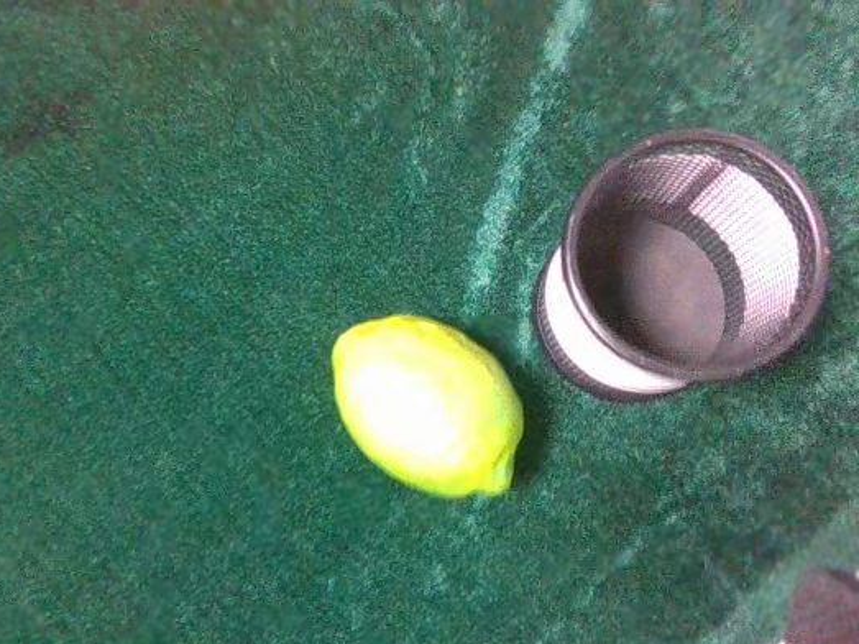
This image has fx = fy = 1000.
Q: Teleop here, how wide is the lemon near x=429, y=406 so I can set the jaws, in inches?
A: 2.8 in
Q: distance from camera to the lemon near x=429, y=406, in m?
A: 0.379 m
